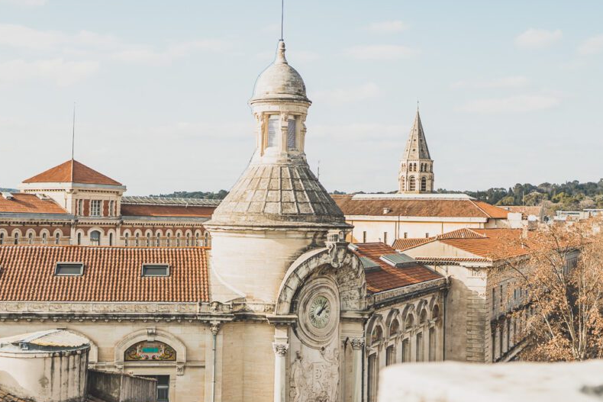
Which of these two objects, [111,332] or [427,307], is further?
[427,307]

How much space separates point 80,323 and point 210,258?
616cm

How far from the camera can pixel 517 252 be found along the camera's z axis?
167 feet

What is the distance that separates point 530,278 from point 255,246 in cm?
2234

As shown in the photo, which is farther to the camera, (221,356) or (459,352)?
(459,352)

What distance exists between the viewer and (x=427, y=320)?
4176 cm

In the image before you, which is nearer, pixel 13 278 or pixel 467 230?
pixel 13 278

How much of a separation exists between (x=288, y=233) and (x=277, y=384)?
5697 mm

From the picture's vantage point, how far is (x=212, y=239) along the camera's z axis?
103 feet

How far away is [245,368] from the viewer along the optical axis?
29.2 meters

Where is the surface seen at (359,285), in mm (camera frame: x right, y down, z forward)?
(2335, 3436, 30977)

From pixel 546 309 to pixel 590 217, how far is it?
1977 cm

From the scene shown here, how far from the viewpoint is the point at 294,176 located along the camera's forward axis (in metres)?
31.8

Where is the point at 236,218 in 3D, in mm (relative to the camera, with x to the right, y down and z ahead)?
(-2570, 692, 30035)

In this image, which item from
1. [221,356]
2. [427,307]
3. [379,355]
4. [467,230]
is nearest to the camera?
[221,356]

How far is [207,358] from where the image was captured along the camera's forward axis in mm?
28733

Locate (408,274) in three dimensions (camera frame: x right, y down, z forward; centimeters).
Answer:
(571, 395, 4073)

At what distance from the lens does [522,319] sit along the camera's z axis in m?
50.8

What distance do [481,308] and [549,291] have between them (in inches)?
174

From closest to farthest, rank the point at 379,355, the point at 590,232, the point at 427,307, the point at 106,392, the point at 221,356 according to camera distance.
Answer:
the point at 106,392 → the point at 221,356 → the point at 379,355 → the point at 427,307 → the point at 590,232

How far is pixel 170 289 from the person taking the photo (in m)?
30.0

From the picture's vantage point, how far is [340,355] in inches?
1205

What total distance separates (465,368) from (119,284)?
26325 millimetres
